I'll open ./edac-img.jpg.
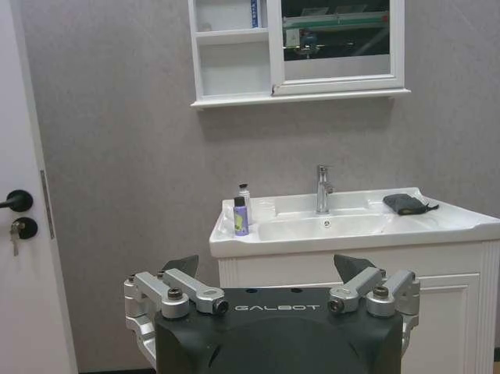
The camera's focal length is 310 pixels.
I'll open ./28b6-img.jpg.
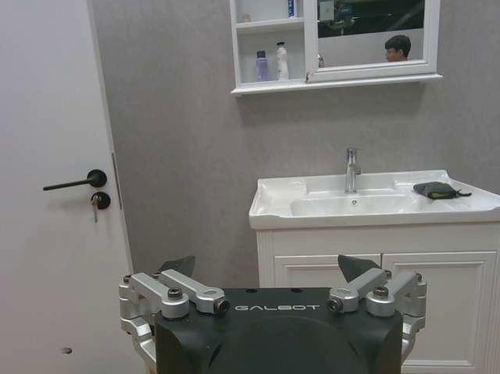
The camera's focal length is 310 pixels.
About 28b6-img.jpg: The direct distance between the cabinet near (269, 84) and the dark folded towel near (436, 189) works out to 73.9cm.
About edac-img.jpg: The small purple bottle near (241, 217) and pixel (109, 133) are 67.2cm apart.
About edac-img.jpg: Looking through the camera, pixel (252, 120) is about 121.6cm away.
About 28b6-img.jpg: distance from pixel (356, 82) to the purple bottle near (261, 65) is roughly 37.3cm
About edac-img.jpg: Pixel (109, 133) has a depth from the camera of 122.4cm.
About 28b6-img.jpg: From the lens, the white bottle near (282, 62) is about 120.3cm away.
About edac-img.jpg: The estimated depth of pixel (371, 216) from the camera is 114.6cm.
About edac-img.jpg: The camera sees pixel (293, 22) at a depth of 108.1cm.
